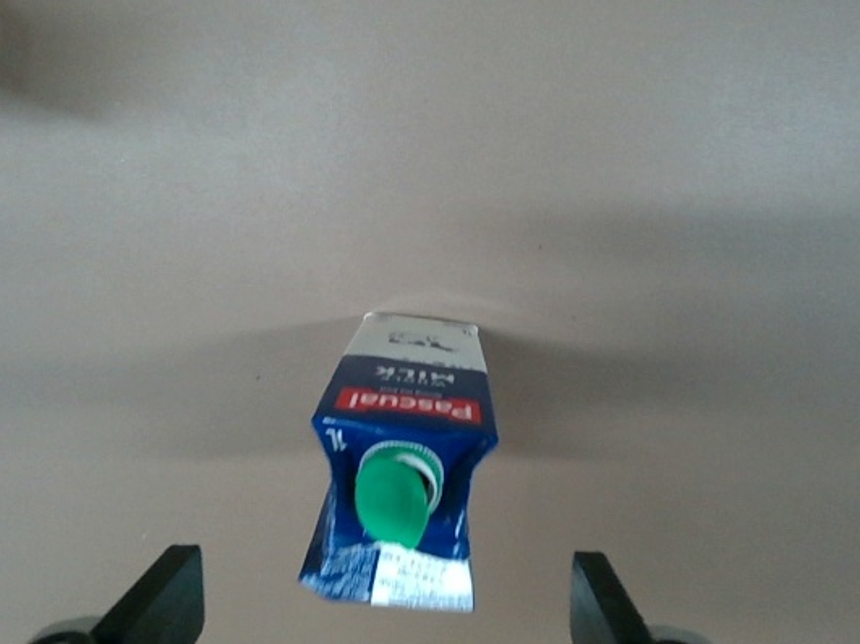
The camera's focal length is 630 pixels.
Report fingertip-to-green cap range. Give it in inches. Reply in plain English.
From the end effector fingertips to the green cap it is 2.2 inches.
